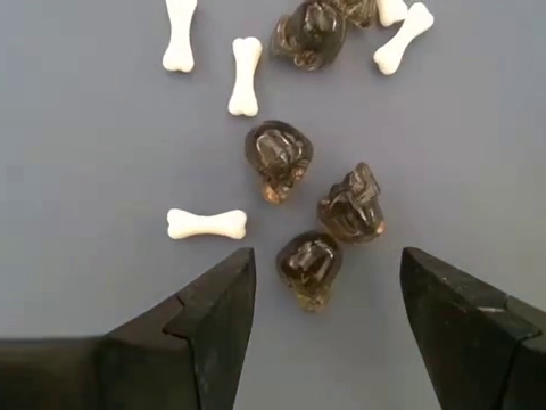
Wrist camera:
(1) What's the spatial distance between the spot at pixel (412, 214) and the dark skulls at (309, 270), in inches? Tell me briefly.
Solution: Roughly 1.6 in.
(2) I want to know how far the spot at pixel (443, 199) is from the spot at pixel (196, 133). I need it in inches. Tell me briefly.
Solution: 3.4 in
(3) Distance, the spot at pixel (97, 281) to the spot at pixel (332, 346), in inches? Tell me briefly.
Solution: About 3.1 in.
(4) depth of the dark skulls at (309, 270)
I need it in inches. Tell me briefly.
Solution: Looks like 4.3 in.
